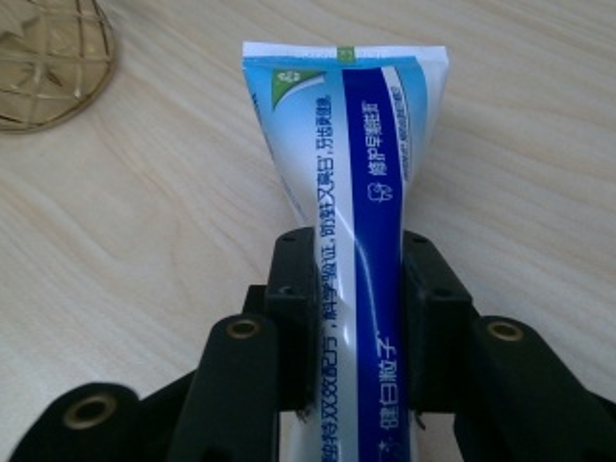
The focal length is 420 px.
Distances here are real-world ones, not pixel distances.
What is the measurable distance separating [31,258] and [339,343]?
0.125 metres

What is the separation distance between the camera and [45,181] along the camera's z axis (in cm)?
16.2

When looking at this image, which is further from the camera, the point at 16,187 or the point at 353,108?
the point at 16,187

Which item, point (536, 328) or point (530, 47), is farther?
point (530, 47)

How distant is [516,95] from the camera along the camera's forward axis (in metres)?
0.156

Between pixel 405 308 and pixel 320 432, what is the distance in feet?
0.095

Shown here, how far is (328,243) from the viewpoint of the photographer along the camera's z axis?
86mm

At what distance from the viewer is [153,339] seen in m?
0.133

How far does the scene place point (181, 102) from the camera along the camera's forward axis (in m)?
0.170

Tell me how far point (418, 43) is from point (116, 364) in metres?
0.164

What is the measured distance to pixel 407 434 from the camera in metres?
0.078

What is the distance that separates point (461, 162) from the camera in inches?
5.81

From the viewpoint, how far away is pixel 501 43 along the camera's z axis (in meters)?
0.166

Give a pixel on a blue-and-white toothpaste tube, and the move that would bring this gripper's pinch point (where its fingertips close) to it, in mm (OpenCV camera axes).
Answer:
[355, 251], offset (0, -2, -28)

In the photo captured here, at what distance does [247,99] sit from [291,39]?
0.035 m

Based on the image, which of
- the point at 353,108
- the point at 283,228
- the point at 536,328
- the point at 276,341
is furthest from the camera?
the point at 283,228

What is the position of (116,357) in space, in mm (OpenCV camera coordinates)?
(-61, 40, 132)

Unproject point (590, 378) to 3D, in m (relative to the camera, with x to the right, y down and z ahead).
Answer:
(0.080, 0.042, 0.117)
